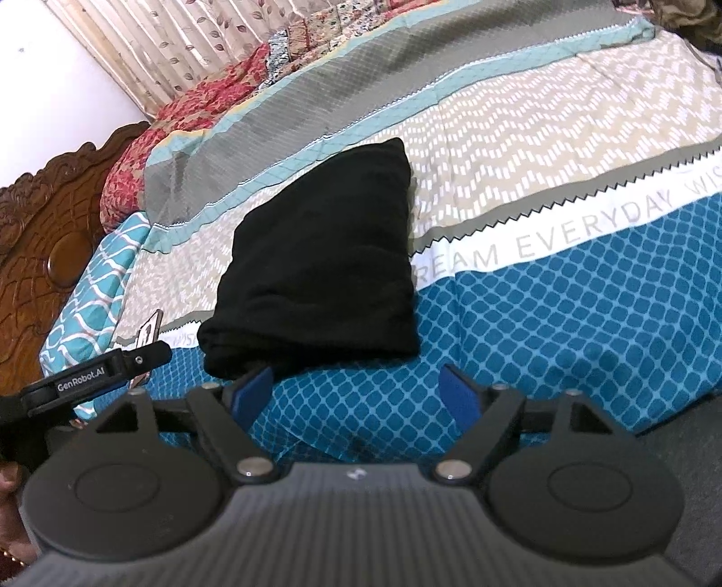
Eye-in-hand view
- What distance separates point (588, 194) from the camera (centimetres)?
- roughly 20.4 cm
- What distance separates point (376, 288) from the camera (centimetres)?
- roughly 23.3 cm
- What distance separates point (151, 185) from the camera (centimetres)?
- roughly 82.8 cm
- What distance separates point (176, 83) from the camera (centimetres)?
- roughly 115.0 cm
- What distance separates point (84, 188) from the camera (centimetres)?
- roughly 89.0 cm
- What distance separates point (512, 199) from the camera (centimetres)?
- roughly 24.6 cm
- what is distance of point (636, 219) to the camera
(Unit: centimetres)
- roughly 17.0 cm
- Distance between point (512, 199) and point (84, 188) please
(Unit: centimetres)
- roughly 133.7 cm
